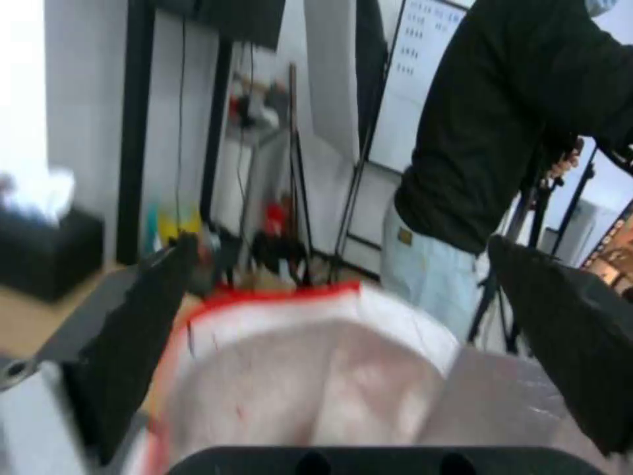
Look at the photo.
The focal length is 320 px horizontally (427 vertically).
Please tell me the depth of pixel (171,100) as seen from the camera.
About 100.6 cm.

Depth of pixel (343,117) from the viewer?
About 151.5 cm.

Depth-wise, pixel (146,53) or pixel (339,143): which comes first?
Pixel (146,53).

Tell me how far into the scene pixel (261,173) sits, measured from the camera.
About 205.9 cm.

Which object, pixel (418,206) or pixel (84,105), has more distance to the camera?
Pixel (418,206).

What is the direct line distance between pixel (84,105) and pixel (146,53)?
About 15.9 cm.

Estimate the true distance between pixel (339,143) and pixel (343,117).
About 13.9 cm.

